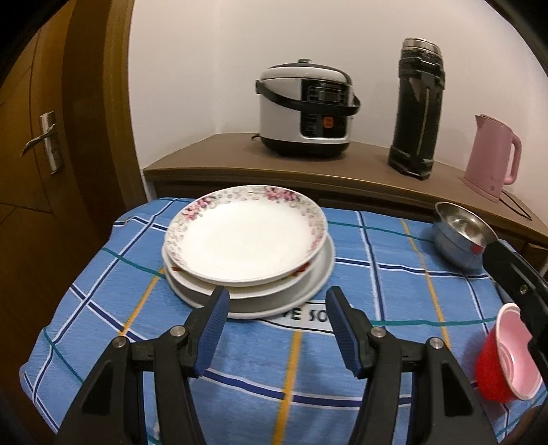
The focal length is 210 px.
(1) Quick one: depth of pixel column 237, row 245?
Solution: Somewhere near 24.3 cm.
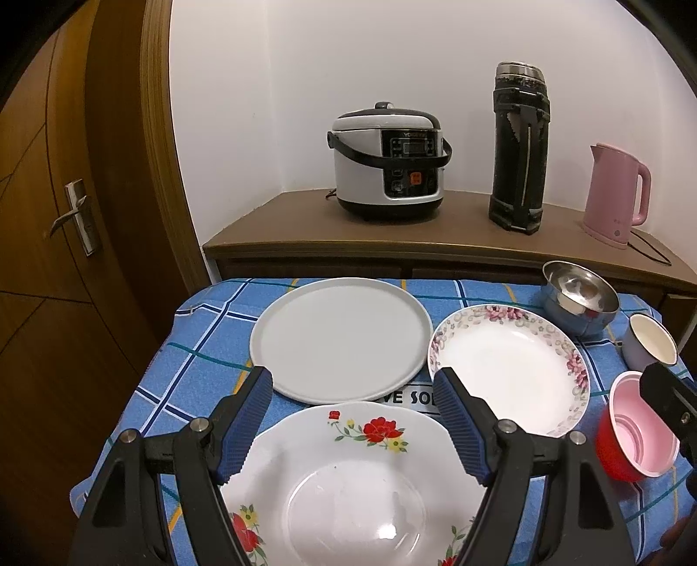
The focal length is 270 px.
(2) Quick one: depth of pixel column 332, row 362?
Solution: Somewhere near 26.1 cm.
